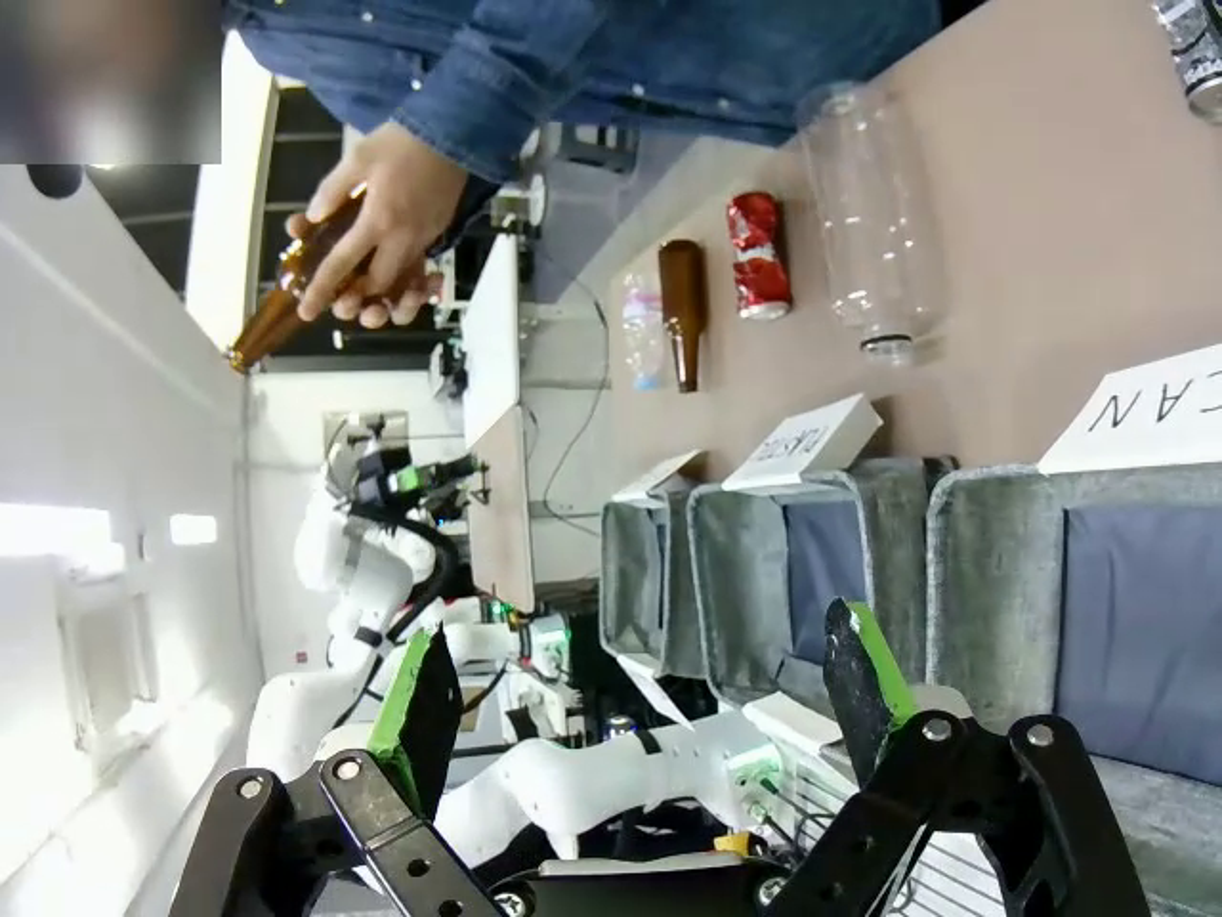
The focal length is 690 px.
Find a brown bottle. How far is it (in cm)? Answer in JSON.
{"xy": [680, 258], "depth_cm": 87.8}
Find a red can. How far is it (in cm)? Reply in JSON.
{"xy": [753, 214], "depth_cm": 69.0}
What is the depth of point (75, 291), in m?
2.178
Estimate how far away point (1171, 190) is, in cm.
28.9
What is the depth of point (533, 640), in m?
2.126
